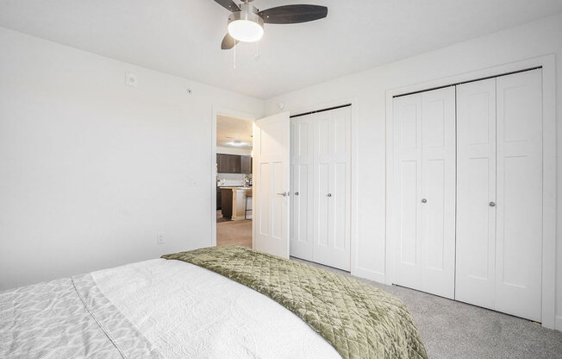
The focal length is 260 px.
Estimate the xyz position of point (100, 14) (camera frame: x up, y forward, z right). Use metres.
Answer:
(1.30, 2.03, -1.43)

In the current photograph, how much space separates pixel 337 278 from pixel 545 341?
5.87 ft

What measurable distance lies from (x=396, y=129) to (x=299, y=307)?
2.43 metres

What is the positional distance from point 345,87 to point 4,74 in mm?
3355

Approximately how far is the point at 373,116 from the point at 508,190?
1450 millimetres

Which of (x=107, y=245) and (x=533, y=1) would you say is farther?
(x=107, y=245)

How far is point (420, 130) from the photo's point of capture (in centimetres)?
271

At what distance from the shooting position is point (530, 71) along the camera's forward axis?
2.15 metres

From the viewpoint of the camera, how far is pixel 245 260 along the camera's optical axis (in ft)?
5.52

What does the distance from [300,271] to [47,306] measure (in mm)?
1182

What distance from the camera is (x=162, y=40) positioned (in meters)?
2.40

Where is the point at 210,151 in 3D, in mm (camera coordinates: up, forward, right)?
(383, 3518, -960)

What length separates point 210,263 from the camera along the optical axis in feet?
5.21

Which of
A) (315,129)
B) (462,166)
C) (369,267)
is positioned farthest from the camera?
(315,129)

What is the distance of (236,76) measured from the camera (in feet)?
10.6

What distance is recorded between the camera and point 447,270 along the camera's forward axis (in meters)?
2.54

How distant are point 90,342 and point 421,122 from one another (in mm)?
3019

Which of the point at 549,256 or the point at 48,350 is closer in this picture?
the point at 48,350

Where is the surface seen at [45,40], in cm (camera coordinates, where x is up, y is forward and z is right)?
(129, 238, -218)

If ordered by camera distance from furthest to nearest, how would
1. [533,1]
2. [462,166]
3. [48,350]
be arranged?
[462,166]
[533,1]
[48,350]

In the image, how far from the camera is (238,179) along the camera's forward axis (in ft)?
33.8

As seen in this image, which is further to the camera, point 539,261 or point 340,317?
point 539,261

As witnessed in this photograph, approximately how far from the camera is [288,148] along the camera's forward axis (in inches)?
140
